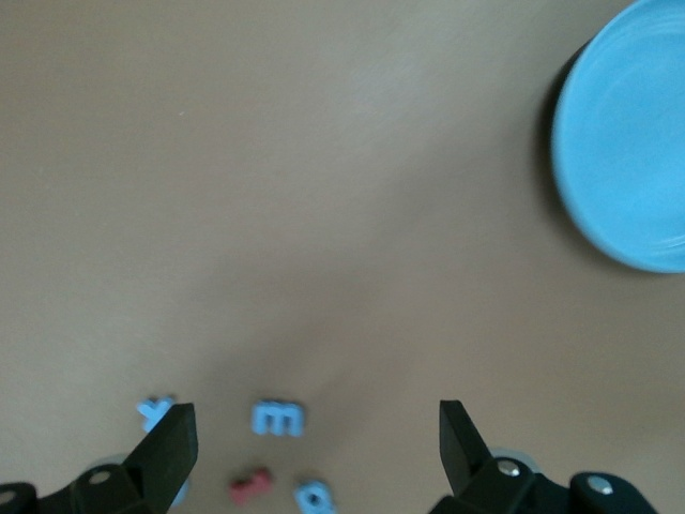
Question: Next: the spot at pixel (194, 446) or the spot at pixel (209, 88), which is closer to the camera?
Options: the spot at pixel (209, 88) | the spot at pixel (194, 446)
Answer: the spot at pixel (194, 446)

Question: Where along the depth axis is the spot at pixel (417, 467), counting from the camera?
Options: 71.3 cm | 34.3 cm | 49.5 cm
Answer: 34.3 cm

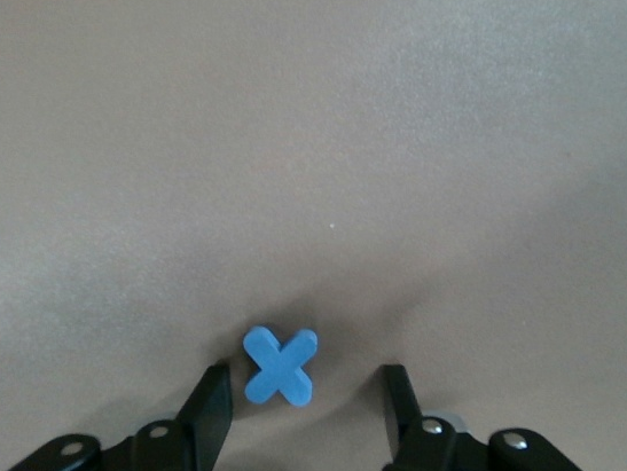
Question: Where along the depth axis is the spot at pixel (280, 188), counting from the camera?
Options: 10.5 cm | 15.1 cm | 21.6 cm
Answer: 15.1 cm

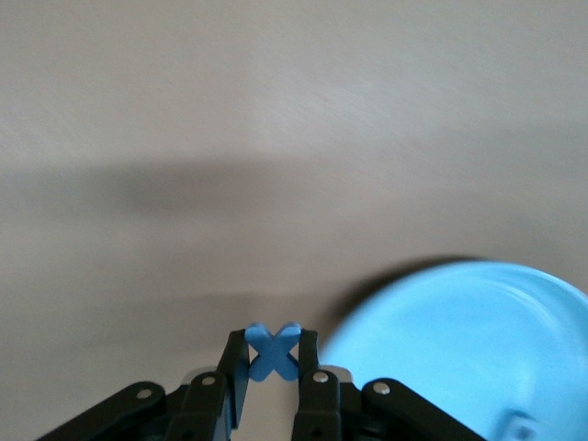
Question: Where along the depth axis is the spot at pixel (349, 258), counting from the camera?
Options: 2.4 cm | 4.9 cm | 21.3 cm | 10.2 cm
Answer: 21.3 cm

